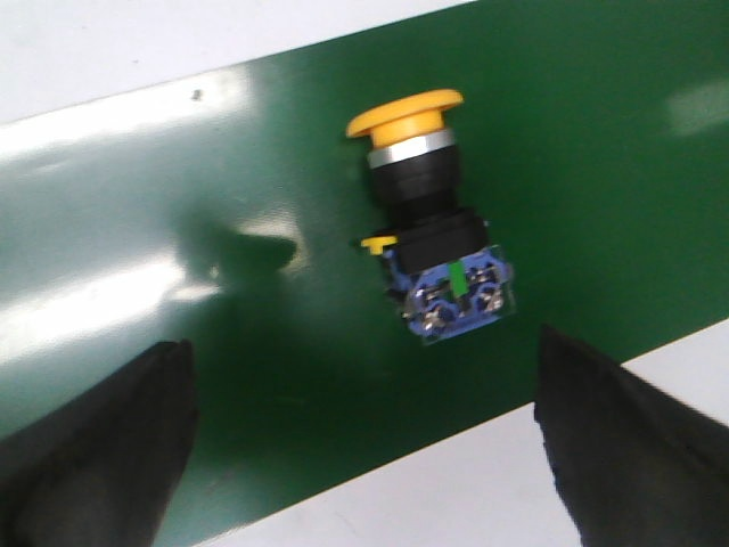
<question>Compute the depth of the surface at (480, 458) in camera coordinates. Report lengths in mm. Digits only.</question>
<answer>264</answer>
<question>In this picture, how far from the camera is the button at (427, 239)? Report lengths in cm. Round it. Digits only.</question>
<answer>16</answer>
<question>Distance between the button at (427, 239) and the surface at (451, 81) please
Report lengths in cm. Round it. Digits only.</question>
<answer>6</answer>
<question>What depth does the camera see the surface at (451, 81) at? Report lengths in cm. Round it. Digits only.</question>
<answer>19</answer>
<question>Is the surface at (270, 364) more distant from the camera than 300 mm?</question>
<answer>No.</answer>
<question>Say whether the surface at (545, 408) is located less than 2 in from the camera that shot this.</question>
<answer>No.</answer>
